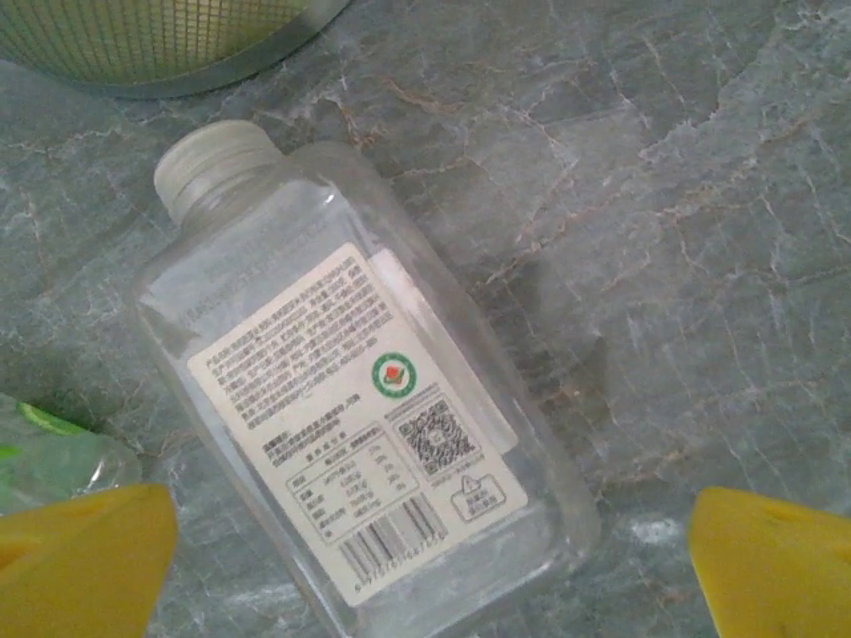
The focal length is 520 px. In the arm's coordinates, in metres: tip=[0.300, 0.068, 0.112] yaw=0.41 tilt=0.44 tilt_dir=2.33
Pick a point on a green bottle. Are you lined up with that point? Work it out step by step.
Green bottle: at (41, 452)
Spot straight below the gripper: (475, 400)
Gap right in the picture ≈ -0.154 m
Gap up in the picture ≈ -0.017 m
Picture right, in the arm's axes = (cos(yaw), sin(yaw)) = (cos(0.41), sin(0.41)) = (0.917, 0.399)
Picture up, in the arm's axes = (-sin(yaw), cos(yaw)) = (-0.399, 0.917)
Move = gap right · picture right + gap up · picture up = -0.154 · (0.917, 0.399) + (-0.017) · (-0.399, 0.917) = (-0.134, -0.077) m
Target = tip + move = (0.300, 0.068) + (-0.134, -0.077) = (0.166, -0.009) m
Distance to move = √((-0.134)² + (-0.077)²) = 0.155 m
Lined up (within 0.02 m)? 0.155 ≥ 0.02, so no
